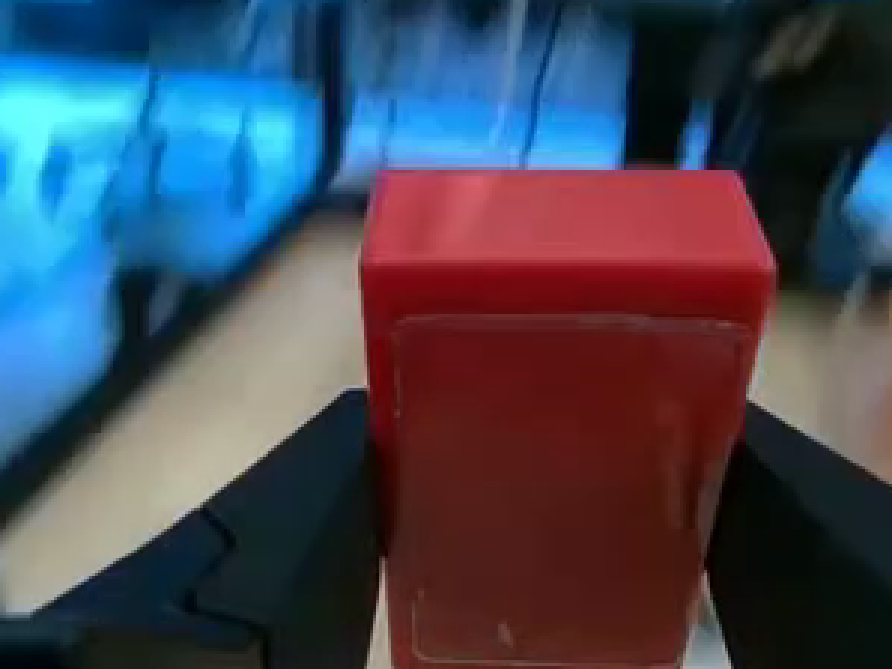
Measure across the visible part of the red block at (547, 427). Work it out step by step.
Actual span ≈ 3.4 cm
Edge pixels: (374, 427), (738, 427)
Span in the image = 738 - 374 = 364 px
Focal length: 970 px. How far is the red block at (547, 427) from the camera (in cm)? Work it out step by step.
Depth = focal length × actual span / span in the image = 970 × 3.4 / 364 = 9.1 cm
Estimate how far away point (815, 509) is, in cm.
7.6
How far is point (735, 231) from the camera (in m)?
0.085
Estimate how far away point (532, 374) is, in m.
0.087
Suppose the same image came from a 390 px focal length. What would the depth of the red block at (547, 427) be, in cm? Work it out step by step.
Depth = focal length × actual span / span in the image = 390 × 3.4 / 364 = 3.6 cm
